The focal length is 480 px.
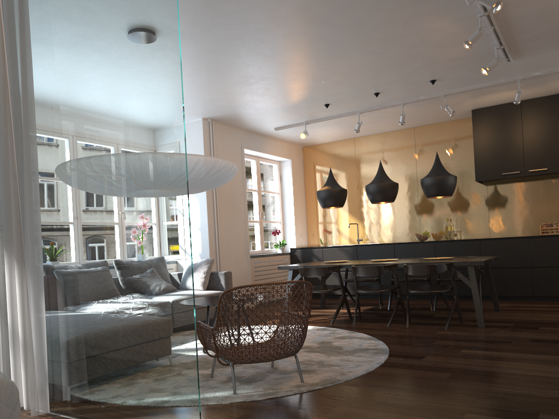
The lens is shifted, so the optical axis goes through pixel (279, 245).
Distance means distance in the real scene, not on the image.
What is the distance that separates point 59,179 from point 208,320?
84.5 inches

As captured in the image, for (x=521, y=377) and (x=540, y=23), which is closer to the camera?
(x=521, y=377)

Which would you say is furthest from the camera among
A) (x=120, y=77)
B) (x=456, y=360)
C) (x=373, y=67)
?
(x=373, y=67)

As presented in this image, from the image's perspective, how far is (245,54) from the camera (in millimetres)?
4609

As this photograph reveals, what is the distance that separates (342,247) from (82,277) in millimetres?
5718

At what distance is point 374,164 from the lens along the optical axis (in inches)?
331

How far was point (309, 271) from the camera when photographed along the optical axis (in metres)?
5.68

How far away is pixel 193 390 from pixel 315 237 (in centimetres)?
690

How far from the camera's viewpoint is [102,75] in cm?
260

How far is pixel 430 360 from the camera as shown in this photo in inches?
146

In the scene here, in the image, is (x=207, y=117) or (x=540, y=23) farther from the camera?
(x=207, y=117)

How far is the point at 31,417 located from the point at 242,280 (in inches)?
227

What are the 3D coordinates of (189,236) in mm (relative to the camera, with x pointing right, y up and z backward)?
(-428, 44, -2298)

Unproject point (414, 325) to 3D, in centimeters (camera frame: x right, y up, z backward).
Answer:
(145, -87, -521)

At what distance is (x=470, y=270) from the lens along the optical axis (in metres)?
5.05

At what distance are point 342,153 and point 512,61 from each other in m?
3.84

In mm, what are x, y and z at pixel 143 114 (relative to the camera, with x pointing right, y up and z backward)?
(-685, 665, -2439)

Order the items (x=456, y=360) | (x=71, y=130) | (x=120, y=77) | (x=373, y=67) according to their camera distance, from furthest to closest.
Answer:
1. (x=373, y=67)
2. (x=456, y=360)
3. (x=71, y=130)
4. (x=120, y=77)

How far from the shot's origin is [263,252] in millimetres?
8300

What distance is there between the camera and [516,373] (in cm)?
325

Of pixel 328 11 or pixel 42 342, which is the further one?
pixel 328 11

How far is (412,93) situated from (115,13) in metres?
4.49

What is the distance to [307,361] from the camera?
385 centimetres
